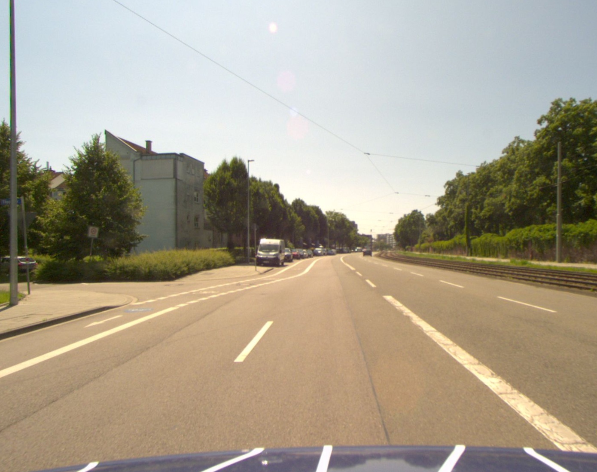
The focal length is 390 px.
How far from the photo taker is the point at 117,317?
10.5 meters

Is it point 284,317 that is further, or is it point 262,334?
point 284,317

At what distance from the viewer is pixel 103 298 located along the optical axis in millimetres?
14632

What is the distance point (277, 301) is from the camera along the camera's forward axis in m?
12.4

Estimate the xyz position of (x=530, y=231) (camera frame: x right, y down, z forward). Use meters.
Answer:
(22.66, -0.39, 36.25)

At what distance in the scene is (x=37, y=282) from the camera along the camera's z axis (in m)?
23.8

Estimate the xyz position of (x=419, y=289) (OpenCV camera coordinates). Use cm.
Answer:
(471, 206, 1455)

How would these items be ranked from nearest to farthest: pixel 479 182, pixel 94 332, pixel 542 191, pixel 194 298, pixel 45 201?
pixel 94 332 → pixel 194 298 → pixel 45 201 → pixel 542 191 → pixel 479 182

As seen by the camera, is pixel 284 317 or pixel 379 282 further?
pixel 379 282

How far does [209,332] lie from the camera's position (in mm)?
8197

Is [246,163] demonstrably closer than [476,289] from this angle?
No

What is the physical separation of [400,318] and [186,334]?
15.1ft

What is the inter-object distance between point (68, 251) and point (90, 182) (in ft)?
14.8

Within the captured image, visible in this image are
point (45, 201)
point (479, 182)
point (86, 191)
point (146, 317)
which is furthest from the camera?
point (479, 182)

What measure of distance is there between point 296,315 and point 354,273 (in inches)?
540

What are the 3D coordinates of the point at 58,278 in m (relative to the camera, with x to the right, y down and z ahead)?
(-13.27, 2.42, 22.92)

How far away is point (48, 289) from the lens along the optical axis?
19234 millimetres

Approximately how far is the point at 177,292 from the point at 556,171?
35.1 m

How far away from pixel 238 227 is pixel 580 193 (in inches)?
1394

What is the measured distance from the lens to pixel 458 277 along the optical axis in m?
19.5

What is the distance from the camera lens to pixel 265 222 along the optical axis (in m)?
52.9

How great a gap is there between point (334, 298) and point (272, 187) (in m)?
42.8

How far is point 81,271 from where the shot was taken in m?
22.4
